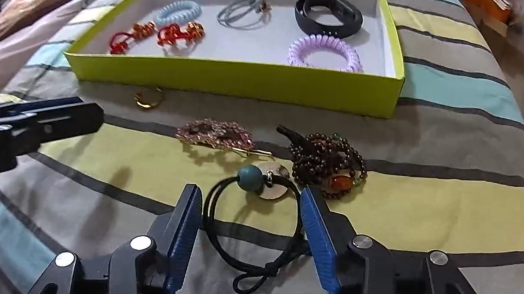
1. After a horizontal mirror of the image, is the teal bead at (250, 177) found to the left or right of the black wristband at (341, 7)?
Right
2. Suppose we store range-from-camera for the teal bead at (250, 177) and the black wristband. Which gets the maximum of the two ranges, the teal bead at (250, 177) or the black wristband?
The black wristband
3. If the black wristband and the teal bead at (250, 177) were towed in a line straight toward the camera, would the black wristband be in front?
No
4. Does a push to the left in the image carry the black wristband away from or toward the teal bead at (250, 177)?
Toward
